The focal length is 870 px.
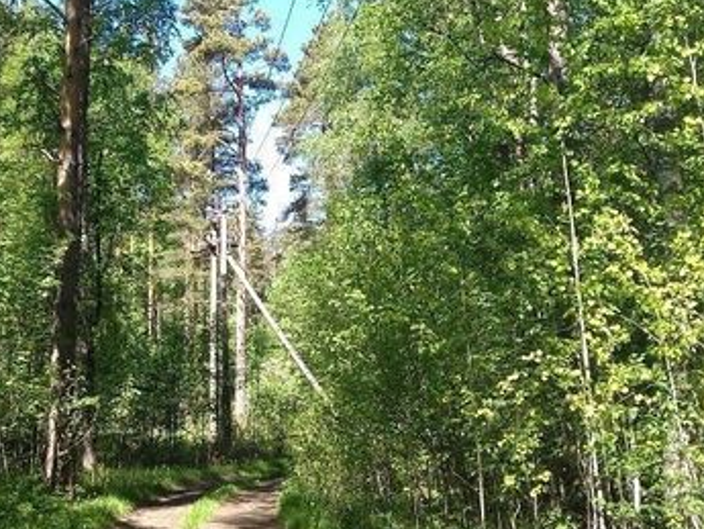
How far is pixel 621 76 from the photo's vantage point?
8407 millimetres

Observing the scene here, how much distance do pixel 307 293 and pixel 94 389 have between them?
5792 mm

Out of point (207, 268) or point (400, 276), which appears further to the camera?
point (207, 268)

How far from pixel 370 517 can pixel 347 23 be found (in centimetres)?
1000

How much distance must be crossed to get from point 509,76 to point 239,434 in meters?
27.2

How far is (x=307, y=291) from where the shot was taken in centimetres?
1680

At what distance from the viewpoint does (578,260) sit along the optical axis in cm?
756

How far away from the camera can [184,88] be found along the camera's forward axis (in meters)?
34.0

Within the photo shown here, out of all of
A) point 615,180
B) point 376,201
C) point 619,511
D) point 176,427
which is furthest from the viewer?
point 176,427

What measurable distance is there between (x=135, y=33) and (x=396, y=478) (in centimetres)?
961

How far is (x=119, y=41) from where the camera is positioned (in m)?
16.0

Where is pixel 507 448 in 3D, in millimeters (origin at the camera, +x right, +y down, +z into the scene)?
(1489, 1771, 8679)

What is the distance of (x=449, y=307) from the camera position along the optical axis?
9021 mm

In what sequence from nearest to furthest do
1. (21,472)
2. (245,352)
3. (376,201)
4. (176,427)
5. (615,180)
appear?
(615,180)
(376,201)
(21,472)
(176,427)
(245,352)

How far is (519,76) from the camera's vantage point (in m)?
10.2

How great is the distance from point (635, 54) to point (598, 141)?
1.33 meters

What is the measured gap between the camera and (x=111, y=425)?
72.8ft

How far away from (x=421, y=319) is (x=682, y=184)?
9.29ft

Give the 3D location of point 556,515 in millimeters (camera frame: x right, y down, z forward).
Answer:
(1861, 2298, 8301)

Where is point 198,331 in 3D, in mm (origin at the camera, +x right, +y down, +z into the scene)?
(-6636, 2900, 37397)

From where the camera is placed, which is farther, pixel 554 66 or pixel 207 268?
pixel 207 268

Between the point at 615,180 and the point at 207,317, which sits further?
the point at 207,317

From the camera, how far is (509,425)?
8.76 meters
